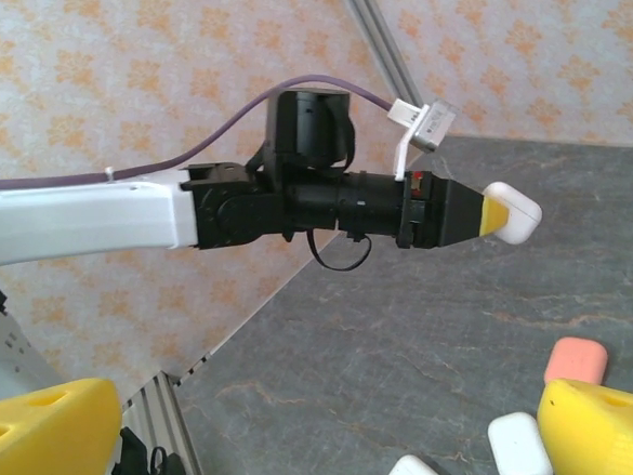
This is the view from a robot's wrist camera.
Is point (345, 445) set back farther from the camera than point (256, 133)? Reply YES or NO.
NO

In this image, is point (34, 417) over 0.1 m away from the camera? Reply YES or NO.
NO

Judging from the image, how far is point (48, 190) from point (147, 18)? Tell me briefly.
They're about 0.446 m apart.

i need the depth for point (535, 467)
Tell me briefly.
That's 0.337 m.

